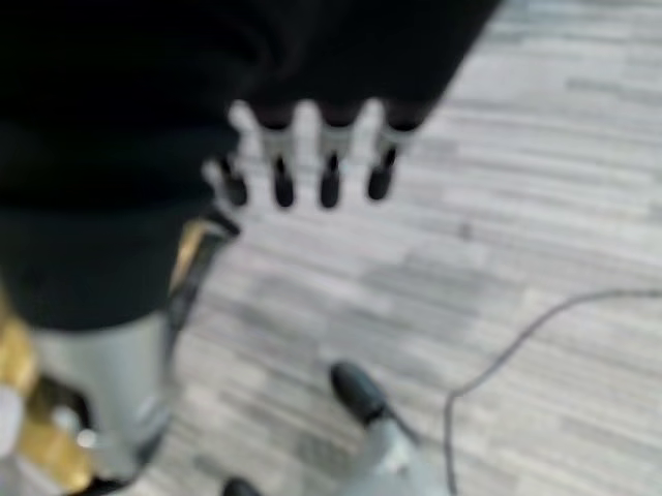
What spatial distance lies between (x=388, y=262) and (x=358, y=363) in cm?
20.6

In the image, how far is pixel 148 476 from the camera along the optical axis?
2.061 feet

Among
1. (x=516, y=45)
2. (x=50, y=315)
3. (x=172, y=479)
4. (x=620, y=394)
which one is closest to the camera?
(x=50, y=315)

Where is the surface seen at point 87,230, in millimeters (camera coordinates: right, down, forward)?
(-55, -8, 79)

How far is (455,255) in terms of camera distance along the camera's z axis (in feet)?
2.065

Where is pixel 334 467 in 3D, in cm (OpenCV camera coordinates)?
(3.4, 35.4, 56.8)

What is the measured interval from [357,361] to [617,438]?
15.88 inches

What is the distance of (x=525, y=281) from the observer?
0.582m

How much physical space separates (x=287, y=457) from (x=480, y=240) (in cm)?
54.0

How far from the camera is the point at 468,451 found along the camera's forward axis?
0.526m

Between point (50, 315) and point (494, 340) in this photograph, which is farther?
point (494, 340)

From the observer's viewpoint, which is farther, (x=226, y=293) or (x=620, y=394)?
(x=226, y=293)

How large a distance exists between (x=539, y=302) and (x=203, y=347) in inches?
25.57

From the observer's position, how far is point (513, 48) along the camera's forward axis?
2.423 ft

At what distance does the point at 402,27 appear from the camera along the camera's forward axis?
83 mm

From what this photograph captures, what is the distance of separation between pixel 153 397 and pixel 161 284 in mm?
76

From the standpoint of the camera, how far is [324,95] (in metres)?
0.105

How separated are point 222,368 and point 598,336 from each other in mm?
671

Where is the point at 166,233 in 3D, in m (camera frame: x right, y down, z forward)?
(-0.041, -0.008, 0.090)

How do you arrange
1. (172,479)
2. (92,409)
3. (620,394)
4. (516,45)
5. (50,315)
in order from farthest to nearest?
(516,45), (172,479), (620,394), (92,409), (50,315)

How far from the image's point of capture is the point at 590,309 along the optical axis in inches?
21.36

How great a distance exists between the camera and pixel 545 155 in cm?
64.1
